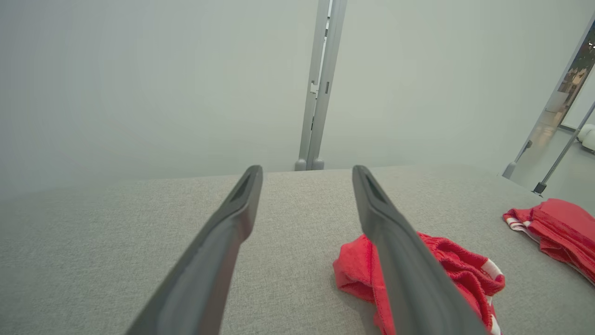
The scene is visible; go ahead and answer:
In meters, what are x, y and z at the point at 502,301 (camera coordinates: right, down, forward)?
(0.235, 0.164, 0.248)

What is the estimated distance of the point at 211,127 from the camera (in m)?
0.64

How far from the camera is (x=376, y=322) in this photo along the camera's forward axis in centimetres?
20.9

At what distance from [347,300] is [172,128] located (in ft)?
1.95

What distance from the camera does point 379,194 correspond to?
89 millimetres

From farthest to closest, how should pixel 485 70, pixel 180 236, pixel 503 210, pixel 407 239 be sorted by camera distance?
pixel 485 70
pixel 503 210
pixel 180 236
pixel 407 239

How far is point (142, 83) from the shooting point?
1.789 ft

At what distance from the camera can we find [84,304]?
0.20 metres

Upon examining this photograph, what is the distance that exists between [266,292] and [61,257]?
0.23m

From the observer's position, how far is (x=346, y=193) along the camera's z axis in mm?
401

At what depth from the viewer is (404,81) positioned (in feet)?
2.40

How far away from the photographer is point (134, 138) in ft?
1.97

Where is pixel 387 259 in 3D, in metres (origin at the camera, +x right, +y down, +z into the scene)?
(0.028, 0.032, 0.071)

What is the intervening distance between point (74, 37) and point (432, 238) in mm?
754

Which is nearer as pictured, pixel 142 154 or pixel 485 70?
pixel 142 154

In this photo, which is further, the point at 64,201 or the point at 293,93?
the point at 293,93

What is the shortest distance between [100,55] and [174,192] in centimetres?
40.5

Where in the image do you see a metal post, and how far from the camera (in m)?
(320,83), 0.674 m
